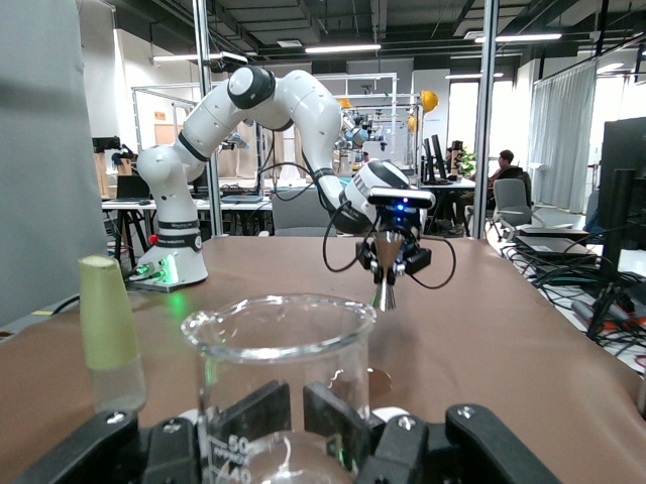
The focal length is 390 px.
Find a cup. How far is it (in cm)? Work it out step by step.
Pixel: (286, 408)
Endpoints: (200, 389), (367, 389)
Apparent size = 367 - 200 = 167 px
Physical size ~ 4.4 cm
Distance from the camera = focal length * physical size / apparent size = 390 * 4.4 / 167 = 10.3 cm
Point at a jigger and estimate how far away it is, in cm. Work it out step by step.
Pixel: (389, 241)
Endpoints: (380, 308), (389, 231)
Apparent size = sqrt((389 - 380)**2 + (308 - 231)**2) = 78 px
Physical size ~ 15.4 cm
Distance from the camera = focal length * physical size / apparent size = 390 * 15.4 / 78 = 77.0 cm
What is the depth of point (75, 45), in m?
1.74
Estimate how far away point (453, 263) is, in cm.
124.1
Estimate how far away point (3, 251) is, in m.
1.40
